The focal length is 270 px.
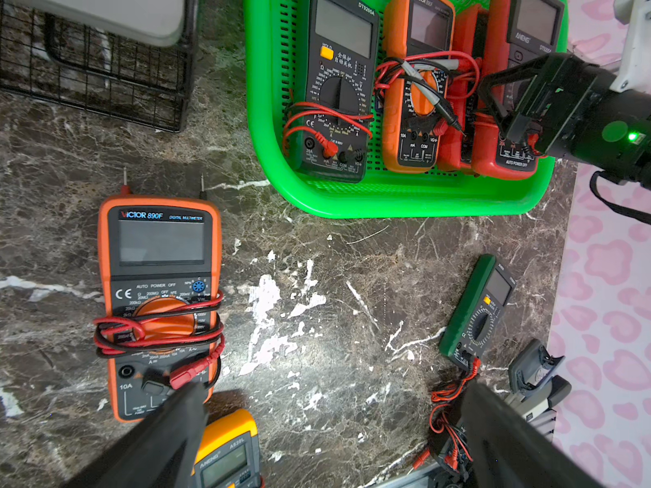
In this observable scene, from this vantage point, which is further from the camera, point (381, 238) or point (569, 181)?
point (569, 181)

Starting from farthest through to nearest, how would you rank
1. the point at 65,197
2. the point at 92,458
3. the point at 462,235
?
the point at 462,235, the point at 92,458, the point at 65,197

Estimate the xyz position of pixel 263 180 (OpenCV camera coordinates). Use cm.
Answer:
(-6.3, -6.0, 28.0)

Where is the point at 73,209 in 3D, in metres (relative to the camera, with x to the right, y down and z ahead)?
(-0.197, -0.025, 0.220)

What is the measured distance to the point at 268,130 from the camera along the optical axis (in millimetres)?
186

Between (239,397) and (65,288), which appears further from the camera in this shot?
(239,397)

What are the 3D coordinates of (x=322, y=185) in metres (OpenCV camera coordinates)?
(-0.003, -0.052, 0.263)

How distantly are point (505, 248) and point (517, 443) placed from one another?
1.591 ft

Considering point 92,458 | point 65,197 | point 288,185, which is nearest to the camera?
point 288,185

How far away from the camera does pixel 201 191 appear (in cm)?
25.0

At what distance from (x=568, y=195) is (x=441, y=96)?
46.5cm

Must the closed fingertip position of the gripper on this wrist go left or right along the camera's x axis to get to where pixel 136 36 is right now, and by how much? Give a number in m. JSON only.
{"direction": "left", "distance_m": 0.071}

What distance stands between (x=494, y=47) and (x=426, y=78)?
0.237ft

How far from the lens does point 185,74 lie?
0.24m

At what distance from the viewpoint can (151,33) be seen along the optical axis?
0.10m

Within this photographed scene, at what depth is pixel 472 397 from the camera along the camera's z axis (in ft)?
0.30

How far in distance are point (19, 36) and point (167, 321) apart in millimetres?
213

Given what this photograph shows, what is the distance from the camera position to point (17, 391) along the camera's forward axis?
0.718 feet

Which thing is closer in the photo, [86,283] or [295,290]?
[86,283]

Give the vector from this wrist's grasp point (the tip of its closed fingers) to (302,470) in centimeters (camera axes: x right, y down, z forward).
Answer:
(-3.2, 21.4, 24.7)

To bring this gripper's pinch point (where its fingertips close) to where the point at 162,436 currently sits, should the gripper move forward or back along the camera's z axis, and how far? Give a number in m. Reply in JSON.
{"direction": "back", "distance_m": 0.024}

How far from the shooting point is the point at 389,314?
0.37 m

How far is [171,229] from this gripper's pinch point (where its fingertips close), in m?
0.18

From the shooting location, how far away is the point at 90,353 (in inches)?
9.29

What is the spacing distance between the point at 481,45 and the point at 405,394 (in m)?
0.44

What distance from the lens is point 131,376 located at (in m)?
0.22

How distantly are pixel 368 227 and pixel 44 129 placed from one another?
299mm
